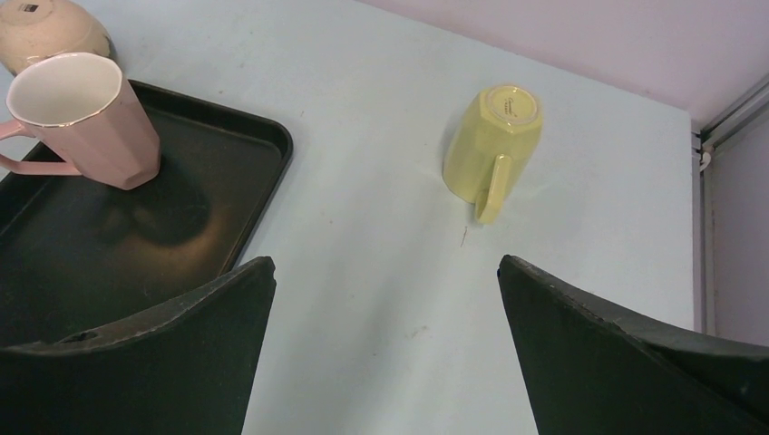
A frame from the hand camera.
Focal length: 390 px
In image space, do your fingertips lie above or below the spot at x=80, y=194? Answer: below
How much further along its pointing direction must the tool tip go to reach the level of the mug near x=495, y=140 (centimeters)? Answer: 19.6
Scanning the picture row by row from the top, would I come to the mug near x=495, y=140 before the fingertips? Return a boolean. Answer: true
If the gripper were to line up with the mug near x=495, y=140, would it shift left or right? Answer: right
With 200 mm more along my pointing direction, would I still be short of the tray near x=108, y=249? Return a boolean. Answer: false
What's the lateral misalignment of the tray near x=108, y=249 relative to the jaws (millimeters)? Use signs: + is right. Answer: -265
